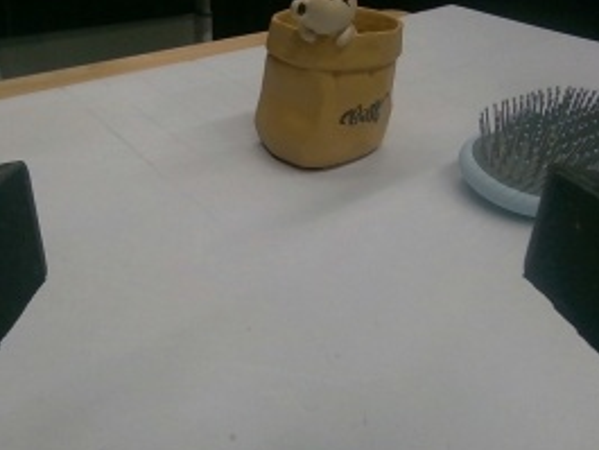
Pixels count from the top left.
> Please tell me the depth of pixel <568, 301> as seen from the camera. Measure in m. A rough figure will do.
0.08 meters
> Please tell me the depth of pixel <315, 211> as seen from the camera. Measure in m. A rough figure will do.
0.26 meters
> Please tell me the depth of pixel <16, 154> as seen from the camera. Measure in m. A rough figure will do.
0.28 meters
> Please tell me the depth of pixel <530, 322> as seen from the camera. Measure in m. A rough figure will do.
0.21 meters
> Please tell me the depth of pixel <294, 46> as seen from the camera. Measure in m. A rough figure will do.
0.26 meters
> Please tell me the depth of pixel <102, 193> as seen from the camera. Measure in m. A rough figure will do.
0.26 meters
